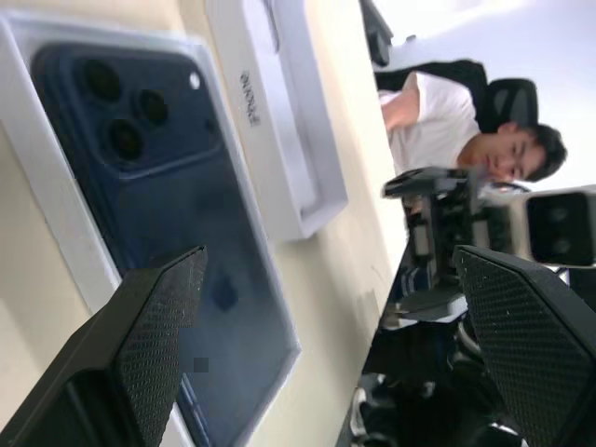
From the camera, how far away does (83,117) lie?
11.2cm

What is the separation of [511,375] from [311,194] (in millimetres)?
219

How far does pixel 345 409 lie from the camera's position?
0.973ft

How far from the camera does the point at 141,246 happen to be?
12.3 cm

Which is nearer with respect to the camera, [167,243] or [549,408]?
[549,408]

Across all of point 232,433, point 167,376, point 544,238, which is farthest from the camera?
point 544,238

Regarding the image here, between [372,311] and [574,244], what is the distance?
0.23 meters

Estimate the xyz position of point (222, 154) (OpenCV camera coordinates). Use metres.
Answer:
(-0.036, -0.033, 0.174)

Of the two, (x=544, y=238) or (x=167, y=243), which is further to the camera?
(x=544, y=238)

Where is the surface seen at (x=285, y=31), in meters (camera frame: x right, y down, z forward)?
(-0.010, -0.141, 0.266)

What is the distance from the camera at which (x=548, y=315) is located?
0.213 feet

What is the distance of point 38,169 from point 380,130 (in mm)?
473

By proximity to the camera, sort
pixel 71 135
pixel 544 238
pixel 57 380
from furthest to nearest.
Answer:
pixel 544 238, pixel 71 135, pixel 57 380

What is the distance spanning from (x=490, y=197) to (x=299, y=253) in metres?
0.13

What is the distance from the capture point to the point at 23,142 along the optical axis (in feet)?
0.33

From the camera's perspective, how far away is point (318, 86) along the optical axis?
0.29 meters

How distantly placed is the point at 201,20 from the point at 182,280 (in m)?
0.15

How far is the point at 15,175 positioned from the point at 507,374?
13.5 cm

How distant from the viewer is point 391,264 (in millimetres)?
488

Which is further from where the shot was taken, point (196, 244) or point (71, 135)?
point (196, 244)

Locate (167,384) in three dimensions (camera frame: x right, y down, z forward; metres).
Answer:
(-0.027, 0.033, 0.075)

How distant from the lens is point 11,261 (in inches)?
3.95

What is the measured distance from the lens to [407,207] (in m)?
0.26
